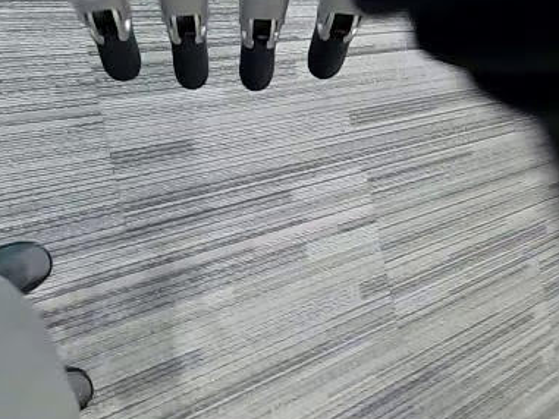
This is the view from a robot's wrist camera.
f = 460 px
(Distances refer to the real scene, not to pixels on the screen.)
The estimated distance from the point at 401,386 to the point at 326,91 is 0.549 metres.
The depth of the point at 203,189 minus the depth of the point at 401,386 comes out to -0.191 metres.
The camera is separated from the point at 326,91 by 0.788 metres.
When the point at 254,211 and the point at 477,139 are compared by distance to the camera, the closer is the point at 254,211.
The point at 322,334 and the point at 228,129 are 0.375 metres apart.
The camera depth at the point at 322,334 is 0.787 metres.
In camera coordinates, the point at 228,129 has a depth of 0.700 metres.
